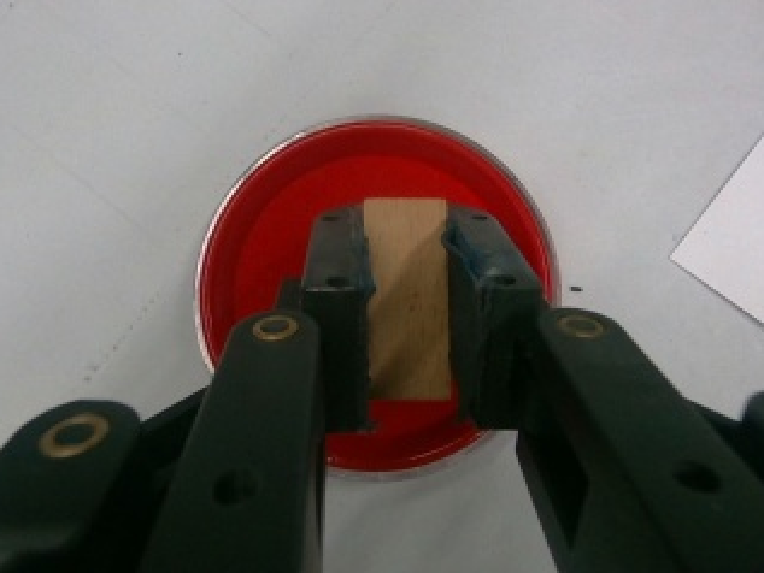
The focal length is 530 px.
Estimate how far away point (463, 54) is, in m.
0.13
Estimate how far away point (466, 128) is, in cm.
12.9
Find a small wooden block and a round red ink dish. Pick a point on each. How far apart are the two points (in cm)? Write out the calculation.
Small wooden block: pixel (403, 220), depth ≈ 10.0 cm
Round red ink dish: pixel (353, 160), depth ≈ 11.7 cm
Difference in the image plane ≈ 1.9 cm
Depth difference = 11.7 - 10.0 = 1.7 cm
Straight-line distance = √(difference in the image plane² + depth difference²) = √(1.9² + 1.7²) = 2.5 cm
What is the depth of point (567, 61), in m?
0.13
